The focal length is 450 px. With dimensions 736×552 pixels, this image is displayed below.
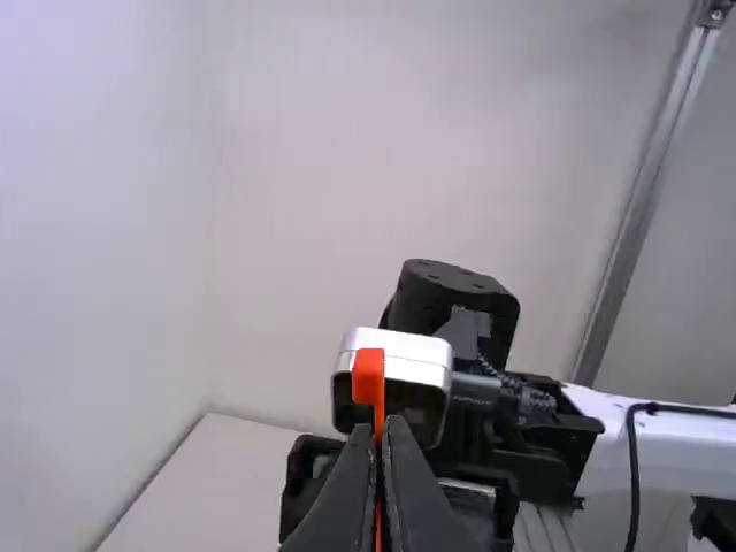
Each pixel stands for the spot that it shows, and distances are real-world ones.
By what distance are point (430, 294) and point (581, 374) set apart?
0.782m

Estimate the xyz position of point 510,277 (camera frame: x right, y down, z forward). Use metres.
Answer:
(0.263, -0.005, 0.894)

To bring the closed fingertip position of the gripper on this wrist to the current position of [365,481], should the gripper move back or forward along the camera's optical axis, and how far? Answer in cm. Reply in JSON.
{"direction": "back", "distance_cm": 2.7}

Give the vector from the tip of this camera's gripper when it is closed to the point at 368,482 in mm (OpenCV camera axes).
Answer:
(-2, -4, -26)

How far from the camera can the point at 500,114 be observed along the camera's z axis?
2.641 ft

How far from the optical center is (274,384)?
3.334ft

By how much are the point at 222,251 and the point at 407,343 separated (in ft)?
2.759

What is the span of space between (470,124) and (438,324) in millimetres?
661

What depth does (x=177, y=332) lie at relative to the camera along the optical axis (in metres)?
0.852

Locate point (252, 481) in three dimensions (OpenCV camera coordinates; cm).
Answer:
(-24.3, 38.8, 86.2)

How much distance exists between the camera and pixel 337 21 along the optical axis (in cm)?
78.6

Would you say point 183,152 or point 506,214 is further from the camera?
point 506,214

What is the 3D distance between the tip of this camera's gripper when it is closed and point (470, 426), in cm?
17.3

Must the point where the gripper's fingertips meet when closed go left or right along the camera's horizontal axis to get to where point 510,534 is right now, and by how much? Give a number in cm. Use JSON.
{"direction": "right", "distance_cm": 5.2}

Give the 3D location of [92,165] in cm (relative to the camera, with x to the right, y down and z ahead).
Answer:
(-35.1, -14.2, 54.7)

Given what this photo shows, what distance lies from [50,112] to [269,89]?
0.427 m

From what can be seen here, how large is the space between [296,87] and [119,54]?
1.077 ft

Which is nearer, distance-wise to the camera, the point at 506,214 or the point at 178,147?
the point at 178,147

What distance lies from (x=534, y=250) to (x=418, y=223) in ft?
0.761

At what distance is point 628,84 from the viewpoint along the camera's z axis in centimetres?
76.9

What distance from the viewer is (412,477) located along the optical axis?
2.67 inches

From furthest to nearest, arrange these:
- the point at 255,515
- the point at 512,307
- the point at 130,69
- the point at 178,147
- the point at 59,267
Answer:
the point at 255,515, the point at 178,147, the point at 130,69, the point at 59,267, the point at 512,307

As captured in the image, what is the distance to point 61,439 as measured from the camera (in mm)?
580

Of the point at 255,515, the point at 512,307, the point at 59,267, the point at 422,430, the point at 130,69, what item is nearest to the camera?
the point at 422,430

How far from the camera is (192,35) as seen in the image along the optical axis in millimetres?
713

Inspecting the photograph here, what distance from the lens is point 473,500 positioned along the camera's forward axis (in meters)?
0.188
